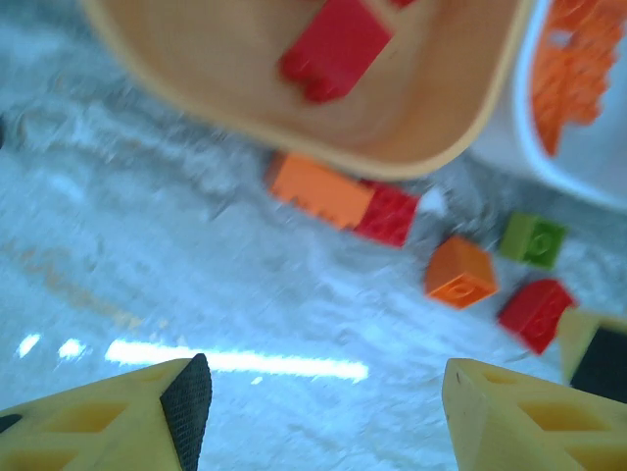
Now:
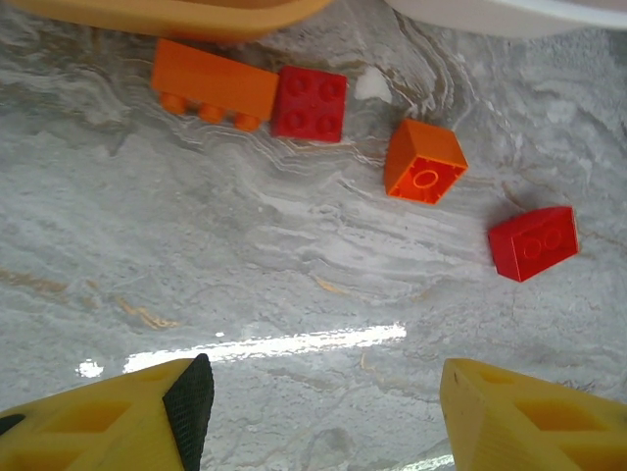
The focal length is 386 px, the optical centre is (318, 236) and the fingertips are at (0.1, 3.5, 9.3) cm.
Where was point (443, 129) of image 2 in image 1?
[481, 247]
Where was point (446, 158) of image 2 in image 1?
[483, 279]
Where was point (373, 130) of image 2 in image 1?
[425, 236]
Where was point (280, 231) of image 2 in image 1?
[329, 307]
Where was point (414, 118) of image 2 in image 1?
[459, 233]
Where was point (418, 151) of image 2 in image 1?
[462, 268]
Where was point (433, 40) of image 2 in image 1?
[490, 173]
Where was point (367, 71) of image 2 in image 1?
[431, 190]
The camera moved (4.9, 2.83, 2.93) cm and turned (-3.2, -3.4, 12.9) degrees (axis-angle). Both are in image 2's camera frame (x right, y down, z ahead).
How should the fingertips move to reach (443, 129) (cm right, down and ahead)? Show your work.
In image 1: (481, 247)
Lens distortion: small
With the camera's turn undone = (481, 247) rotated by (3.2, 3.4, -12.9) degrees = (505, 185)
Shift in x = 505 - 443 = 62 px
Pixels from centre = 505 - 318 = 187 px
Depth = (focal length × move right - pixels from centre × move ahead) / shift = (386 × 4.9 - 187 × 2.93) / 62 = (1891.4 - 547.91) / 62 = 1343.49 / 62 = 21.7 cm
Right of the camera = (x - centre x) × depth / focal length = (443 - 318) × 21.7 / 386 = 7.0 cm
Down from the camera = (y - centre y) × depth / focal length = (129 - 236) × 21.7 / 386 = -6.0 cm
From the fingertips = (right, down, depth) - fingertips = (7.0, -6.0, 21.7) - (0.1, 3.5, 9.3) = (6.9, -9.5, 12.4) cm
Would the fingertips close on that exact spot? no
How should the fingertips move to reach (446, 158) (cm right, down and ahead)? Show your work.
In image 1: (483, 279)
Lens distortion: small
With the camera's turn undone = (483, 279) rotated by (3.2, 3.4, -12.9) degrees = (514, 217)
Shift in x = 514 - 446 = 68 px
Pixels from centre = 514 - 318 = 196 px
Depth = (focal length × move right - pixels from centre × move ahead) / shift = (386 × 4.9 - 196 × 2.93) / 68 = (1891.4 - 574.28) / 68 = 1317.12 / 68 = 19.4 cm
Right of the camera = (x - centre x) × depth / focal length = (446 - 318) × 19.4 / 386 = 6.4 cm
Down from the camera = (y - centre y) × depth / focal length = (158 - 236) × 19.4 / 386 = -3.9 cm
From the fingertips = (right, down, depth) - fingertips = (6.4, -3.9, 19.4) - (0.1, 3.5, 9.3) = (6.3, -7.4, 10.1) cm
Would the fingertips close on that exact spot? no
